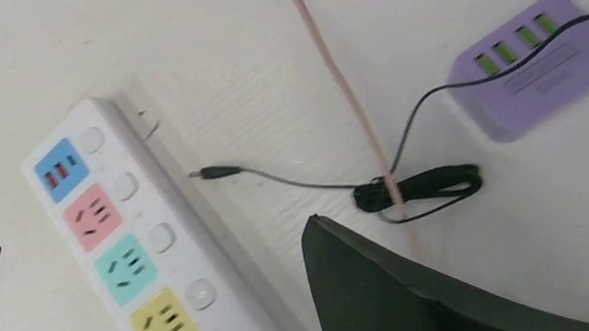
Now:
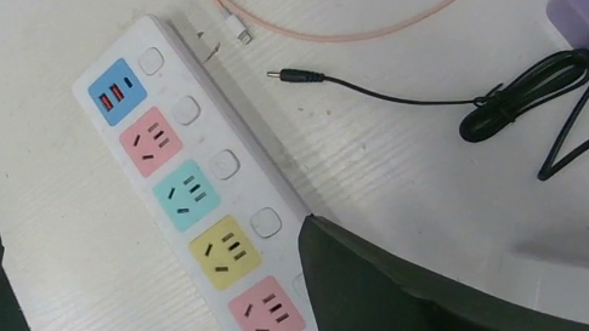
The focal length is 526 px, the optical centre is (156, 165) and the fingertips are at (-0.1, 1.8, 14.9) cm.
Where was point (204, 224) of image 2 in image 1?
[143, 296]
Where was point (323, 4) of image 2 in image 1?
[251, 84]
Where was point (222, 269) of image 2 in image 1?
out of view
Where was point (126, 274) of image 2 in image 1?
out of view
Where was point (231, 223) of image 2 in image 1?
[168, 295]
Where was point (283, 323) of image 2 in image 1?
out of view
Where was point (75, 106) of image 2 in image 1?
[24, 184]
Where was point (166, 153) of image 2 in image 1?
[107, 228]
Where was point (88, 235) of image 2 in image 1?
[37, 311]
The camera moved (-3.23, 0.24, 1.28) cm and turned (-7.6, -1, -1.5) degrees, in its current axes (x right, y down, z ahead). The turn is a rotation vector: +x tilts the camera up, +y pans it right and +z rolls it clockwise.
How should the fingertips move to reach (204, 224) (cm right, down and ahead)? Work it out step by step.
In image 1: (143, 296)
Lens distortion: small
Without the rotation = (143, 296) rotated by (7.6, 1, 1.5) degrees = (150, 224)
Disparity in x = 150 - 204 = -54 px
Pixels from centre = 150 - 156 = -6 px
Depth = (focal length · move right - pixels from centre · move ahead) / disparity = (526 · (-3.23) - (-6) · 1.28) / (-54) = (-1698.98 - (-7.68)) / (-54) = -1691.3 / (-54) = 31.3 cm
Right of the camera = (x - centre x) · depth / focal length = (204 - 156) · 31.3 / 526 = 2.9 cm
Down from the camera = (y - centre y) · depth / focal length = (224 - 165) · 31.3 / 526 = 3.5 cm
From the fingertips = (right, down, depth) - fingertips = (2.9, 3.5, 31.3) - (-0.1, 1.8, 14.9) = (3.0, 1.7, 16.4) cm
Is that point where the fingertips would close? no
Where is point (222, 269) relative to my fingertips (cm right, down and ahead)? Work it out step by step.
In image 1: out of view, so can't triangulate
Estimated depth ≈ 30.6 cm
Right of the camera = (x - centre x) · depth / focal length = (222 - 156) · 30.6 / 526 = 3.8 cm
Down from the camera = (y - centre y) · depth / focal length = (269 - 165) · 30.6 / 526 = 6.1 cm
From the fingertips = (right, down, depth) - fingertips = (3.8, 6.1, 30.6) - (-0.1, 1.8, 14.9) = (3.9, 4.3, 15.7) cm
Is that point where the fingertips would close? no
